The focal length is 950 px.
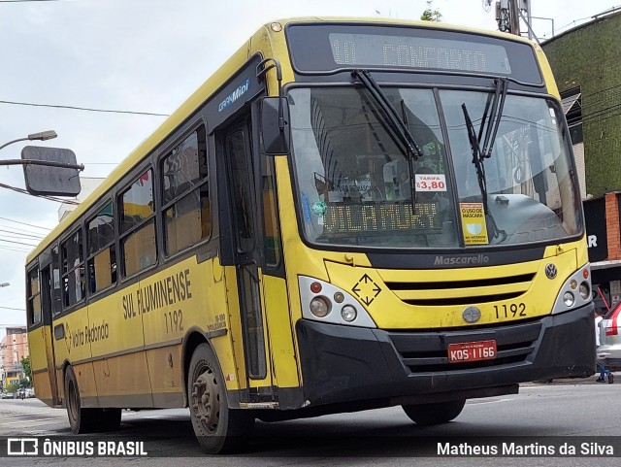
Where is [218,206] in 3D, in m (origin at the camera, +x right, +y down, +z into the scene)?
(-0.77, -0.23, 7.98)

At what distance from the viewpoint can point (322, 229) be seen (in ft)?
22.5

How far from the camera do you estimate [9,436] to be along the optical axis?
47.7ft

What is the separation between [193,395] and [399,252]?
2.79m

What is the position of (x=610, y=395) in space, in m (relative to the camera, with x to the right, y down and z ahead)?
(4.01, 2.17, 12.67)

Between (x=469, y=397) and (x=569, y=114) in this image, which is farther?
(x=569, y=114)

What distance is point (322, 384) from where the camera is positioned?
6.62 metres

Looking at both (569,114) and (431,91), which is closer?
(431,91)

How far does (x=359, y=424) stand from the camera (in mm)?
11102

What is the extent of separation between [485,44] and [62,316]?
9485mm

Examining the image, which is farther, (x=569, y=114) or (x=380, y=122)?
(x=569, y=114)

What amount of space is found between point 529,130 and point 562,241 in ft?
3.16

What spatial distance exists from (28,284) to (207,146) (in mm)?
11171

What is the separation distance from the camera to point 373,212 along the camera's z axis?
6934mm

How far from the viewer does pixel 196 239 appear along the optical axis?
28.3 ft

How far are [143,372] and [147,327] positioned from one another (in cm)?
59

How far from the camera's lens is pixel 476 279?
274 inches

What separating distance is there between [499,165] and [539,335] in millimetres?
1343

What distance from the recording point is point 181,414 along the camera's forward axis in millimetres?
18578

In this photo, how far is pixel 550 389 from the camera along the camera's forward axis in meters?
17.6

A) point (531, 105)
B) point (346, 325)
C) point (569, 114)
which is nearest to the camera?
point (346, 325)

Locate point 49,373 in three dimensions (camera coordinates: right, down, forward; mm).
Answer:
(-4494, 2401, 16297)

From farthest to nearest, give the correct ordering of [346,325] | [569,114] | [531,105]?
[569,114], [531,105], [346,325]
